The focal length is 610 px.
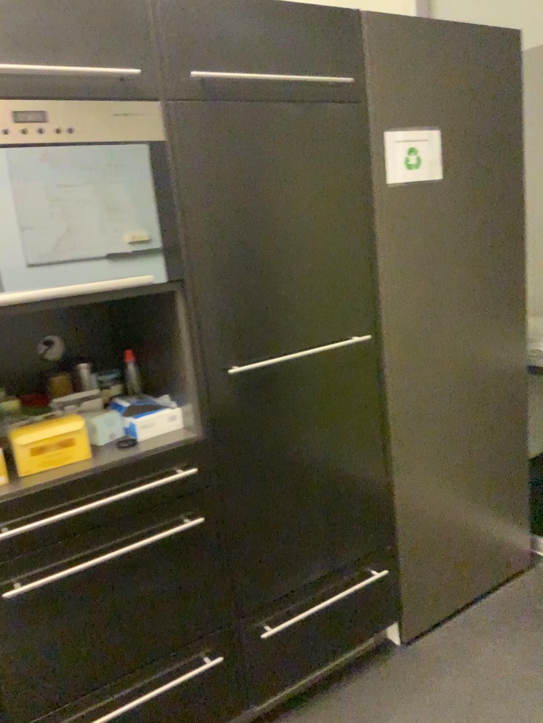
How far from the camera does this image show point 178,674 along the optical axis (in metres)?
1.50

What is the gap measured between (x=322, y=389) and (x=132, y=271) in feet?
2.04

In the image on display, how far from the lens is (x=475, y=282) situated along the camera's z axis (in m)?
1.94

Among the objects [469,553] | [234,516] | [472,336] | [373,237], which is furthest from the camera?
[469,553]

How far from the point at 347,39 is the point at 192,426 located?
105cm

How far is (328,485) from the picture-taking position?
5.57ft

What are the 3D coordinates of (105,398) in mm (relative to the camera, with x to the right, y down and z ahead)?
(-441, 119, 1614)

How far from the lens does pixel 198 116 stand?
4.41 ft

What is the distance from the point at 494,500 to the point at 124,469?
54.8 inches

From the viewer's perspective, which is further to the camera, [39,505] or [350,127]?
[350,127]

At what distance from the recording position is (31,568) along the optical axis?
127cm

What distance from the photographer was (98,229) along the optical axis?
1.27m

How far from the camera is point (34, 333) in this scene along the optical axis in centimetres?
175

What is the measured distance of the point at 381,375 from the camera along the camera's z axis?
1.76 m

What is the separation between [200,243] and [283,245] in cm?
23

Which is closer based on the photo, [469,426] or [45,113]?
[45,113]

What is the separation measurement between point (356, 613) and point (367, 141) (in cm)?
137

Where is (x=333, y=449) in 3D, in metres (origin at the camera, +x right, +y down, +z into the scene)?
(0.18, 0.27, 1.70)

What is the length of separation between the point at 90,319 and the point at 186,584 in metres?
0.82

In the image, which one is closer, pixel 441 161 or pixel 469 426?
pixel 441 161

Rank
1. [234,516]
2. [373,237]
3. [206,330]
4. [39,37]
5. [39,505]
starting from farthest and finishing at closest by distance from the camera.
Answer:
[373,237]
[234,516]
[206,330]
[39,505]
[39,37]

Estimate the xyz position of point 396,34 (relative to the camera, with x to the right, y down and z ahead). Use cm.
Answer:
(34, -86, 163)

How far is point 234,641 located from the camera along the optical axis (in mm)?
1577
